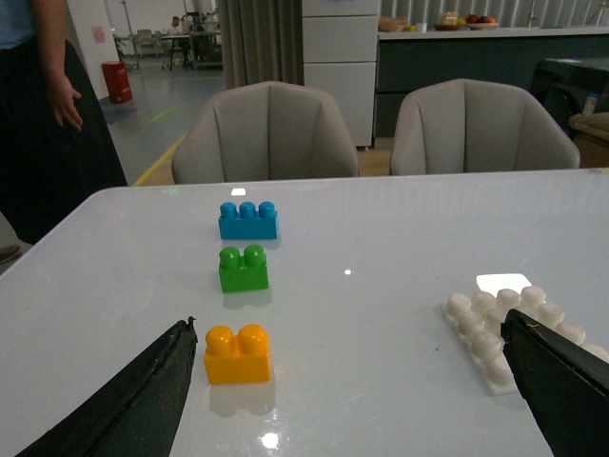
**Question:** Who is nearer to the camera, the point at [74, 358] or the point at [195, 164]?
**Answer:** point at [74, 358]

**Question:** Where in the image can you see the yellow block? Not visible? Then just say "not visible".
**Answer:** [236, 353]

**Question:** the point at [495, 324] further than 90 centimeters from cam
**Answer:** no

